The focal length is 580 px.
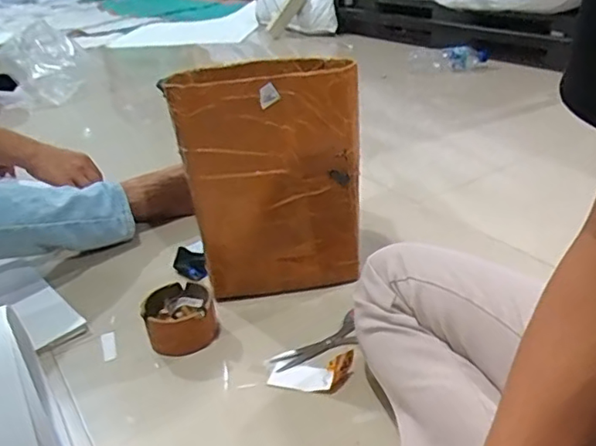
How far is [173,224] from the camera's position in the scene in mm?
934

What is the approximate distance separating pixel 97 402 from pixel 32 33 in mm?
1336

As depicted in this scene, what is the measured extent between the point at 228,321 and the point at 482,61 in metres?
1.190

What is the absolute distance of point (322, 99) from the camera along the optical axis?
660 mm

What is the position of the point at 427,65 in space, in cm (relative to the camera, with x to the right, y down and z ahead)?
(36.1, -43.7, 159.7)

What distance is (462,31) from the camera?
1.609 m

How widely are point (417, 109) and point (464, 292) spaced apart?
1.336m

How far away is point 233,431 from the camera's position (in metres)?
0.566

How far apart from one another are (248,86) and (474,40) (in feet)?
3.717

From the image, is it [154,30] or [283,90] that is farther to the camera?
[154,30]

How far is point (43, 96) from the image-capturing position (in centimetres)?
163.0

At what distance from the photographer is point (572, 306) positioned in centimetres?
35.9

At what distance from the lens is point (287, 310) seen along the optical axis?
2.372 ft

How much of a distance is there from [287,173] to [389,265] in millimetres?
202

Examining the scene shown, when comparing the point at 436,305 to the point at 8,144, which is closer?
the point at 436,305

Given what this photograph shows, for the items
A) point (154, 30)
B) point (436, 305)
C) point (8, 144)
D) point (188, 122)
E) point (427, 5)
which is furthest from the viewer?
point (154, 30)

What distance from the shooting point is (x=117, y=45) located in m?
2.184

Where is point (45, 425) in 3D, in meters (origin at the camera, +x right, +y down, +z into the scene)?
(-0.224, 0.180, 0.521)

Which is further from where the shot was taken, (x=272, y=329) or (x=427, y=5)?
(x=427, y=5)

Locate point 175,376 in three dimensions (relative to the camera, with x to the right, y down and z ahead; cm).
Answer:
(-13.4, 16.8, 63.8)

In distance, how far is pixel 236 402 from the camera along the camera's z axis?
593 mm

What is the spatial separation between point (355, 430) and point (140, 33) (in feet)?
6.722

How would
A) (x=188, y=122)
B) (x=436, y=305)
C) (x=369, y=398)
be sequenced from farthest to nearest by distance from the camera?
(x=188, y=122) > (x=369, y=398) > (x=436, y=305)
